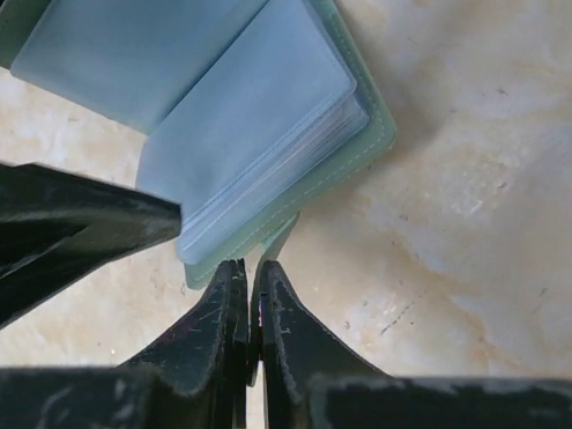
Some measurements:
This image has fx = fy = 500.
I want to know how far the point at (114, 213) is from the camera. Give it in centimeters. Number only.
13.9
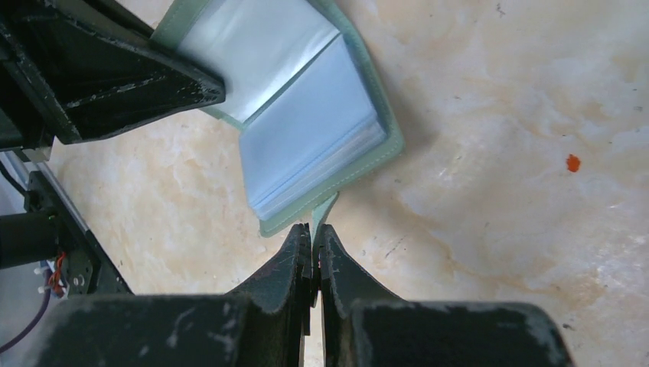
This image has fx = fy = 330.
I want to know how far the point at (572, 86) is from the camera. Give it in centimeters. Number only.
13.4
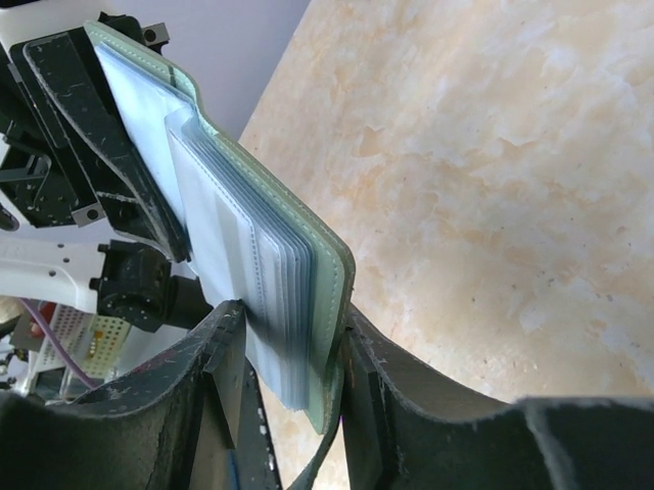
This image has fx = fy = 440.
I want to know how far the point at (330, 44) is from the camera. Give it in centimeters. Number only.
52.1
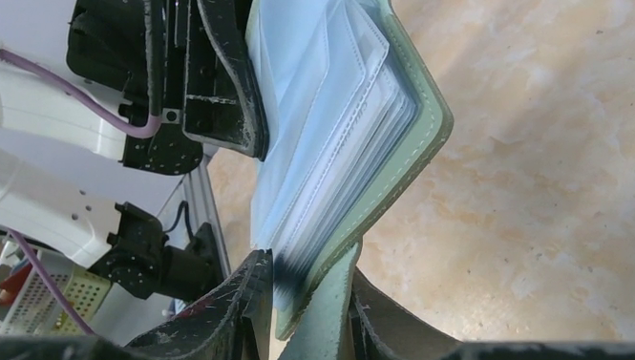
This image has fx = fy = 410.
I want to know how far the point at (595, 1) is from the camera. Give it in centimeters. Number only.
29.0
